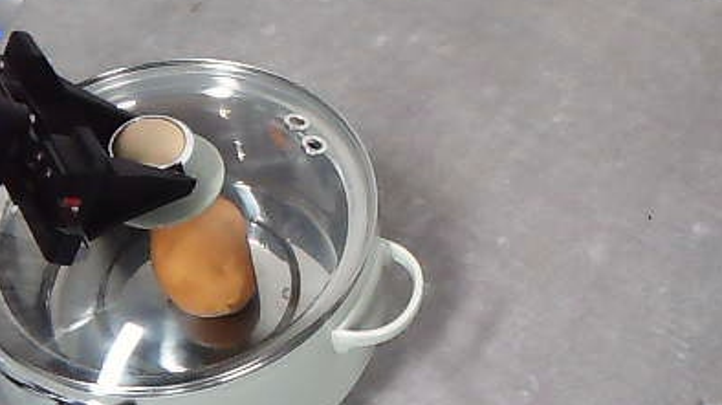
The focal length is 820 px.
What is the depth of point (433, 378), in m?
0.580
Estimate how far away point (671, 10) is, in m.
0.799
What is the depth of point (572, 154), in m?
0.695
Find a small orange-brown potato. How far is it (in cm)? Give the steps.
Location: (200, 255)
Edges: (162, 286), (248, 245)
Size in pixels = sqrt((248 - 162)^2 + (286 - 245)^2) = 95 px
Actual size: about 5.8 cm
Distance = focal length * actual size / size in pixels = 820 * 5.8 / 95 = 50.1 cm
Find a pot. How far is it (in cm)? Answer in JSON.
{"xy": [87, 334], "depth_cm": 54.5}
